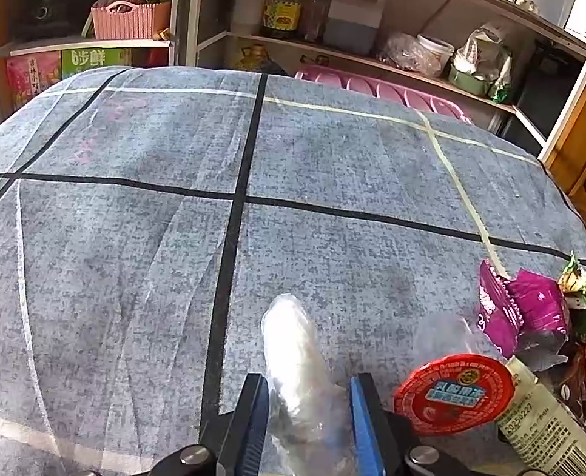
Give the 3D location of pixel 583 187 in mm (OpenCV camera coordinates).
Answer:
(1010, -219, 1012)

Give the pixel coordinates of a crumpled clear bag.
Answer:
(300,384)

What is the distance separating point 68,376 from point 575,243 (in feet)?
1.226

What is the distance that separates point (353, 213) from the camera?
0.230 m

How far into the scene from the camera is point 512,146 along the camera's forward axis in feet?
1.253

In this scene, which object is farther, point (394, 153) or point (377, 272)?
point (394, 153)

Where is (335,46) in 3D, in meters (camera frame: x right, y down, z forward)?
(0.126, -0.613, 1.068)

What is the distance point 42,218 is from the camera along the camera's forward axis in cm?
18.3

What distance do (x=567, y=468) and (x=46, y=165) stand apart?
1.157 feet

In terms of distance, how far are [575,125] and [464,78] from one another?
0.399 m

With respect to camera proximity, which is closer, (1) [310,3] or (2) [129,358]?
(2) [129,358]

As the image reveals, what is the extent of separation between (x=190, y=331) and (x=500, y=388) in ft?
0.417

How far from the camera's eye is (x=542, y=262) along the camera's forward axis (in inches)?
9.02

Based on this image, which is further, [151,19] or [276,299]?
[151,19]

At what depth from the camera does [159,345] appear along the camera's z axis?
5.61 inches

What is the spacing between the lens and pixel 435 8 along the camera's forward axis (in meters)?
1.047

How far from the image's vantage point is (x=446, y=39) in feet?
3.577

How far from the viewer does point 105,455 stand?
10.5 centimetres
